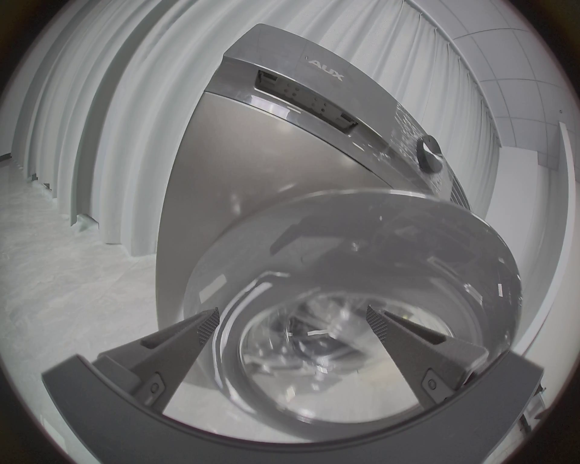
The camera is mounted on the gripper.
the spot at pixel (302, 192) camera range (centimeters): 18.1
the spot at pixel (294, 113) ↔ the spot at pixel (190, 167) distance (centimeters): 13.1
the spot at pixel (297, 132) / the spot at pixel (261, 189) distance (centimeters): 7.6
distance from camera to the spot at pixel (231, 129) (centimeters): 14.5
